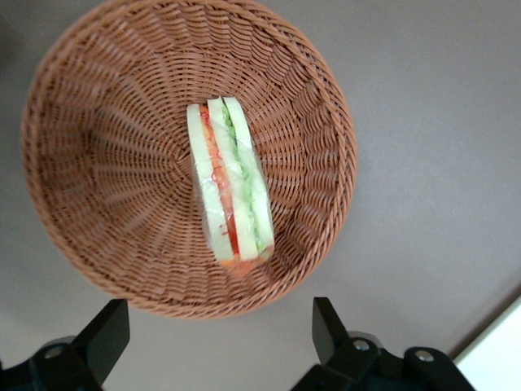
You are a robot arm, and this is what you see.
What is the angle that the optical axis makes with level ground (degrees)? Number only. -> 78
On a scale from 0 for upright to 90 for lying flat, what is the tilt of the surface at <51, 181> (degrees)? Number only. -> 30
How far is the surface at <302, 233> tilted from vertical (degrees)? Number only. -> 27
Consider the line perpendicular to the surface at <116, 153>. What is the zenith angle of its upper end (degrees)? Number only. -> 4
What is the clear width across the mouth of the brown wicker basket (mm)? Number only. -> 275
